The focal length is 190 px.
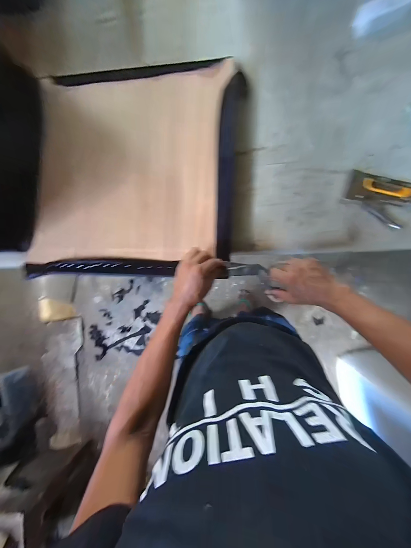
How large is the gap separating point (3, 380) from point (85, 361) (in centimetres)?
47.4

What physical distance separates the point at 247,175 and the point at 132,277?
1142mm

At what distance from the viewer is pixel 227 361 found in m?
0.320

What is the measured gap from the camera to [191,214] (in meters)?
0.468

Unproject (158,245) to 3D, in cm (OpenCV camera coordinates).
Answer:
(-12.2, -7.5, 48.8)

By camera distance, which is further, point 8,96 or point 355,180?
point 8,96

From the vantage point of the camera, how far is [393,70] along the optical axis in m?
0.473

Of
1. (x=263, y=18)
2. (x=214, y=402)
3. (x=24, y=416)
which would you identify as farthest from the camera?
(x=24, y=416)

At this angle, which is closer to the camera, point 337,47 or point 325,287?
point 325,287

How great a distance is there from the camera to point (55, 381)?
4.550 feet

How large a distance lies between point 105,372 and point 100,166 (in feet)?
4.734

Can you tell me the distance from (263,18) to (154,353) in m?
0.918

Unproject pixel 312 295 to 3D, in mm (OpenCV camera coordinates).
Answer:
(214, 43, 377)

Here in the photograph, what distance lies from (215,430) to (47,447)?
193.3 cm

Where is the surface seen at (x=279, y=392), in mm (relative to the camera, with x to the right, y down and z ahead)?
(98, 156, 249)

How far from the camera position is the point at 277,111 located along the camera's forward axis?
1.661 feet

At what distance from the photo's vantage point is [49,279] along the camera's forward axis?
1.443 meters

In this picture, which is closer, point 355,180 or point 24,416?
point 355,180

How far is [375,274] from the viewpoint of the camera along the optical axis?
1.269 metres

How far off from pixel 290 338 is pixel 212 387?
0.196 m

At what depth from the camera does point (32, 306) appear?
1463 millimetres

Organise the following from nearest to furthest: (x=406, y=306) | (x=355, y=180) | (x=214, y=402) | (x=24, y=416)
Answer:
(x=214, y=402), (x=355, y=180), (x=406, y=306), (x=24, y=416)

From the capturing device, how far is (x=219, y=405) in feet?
0.810
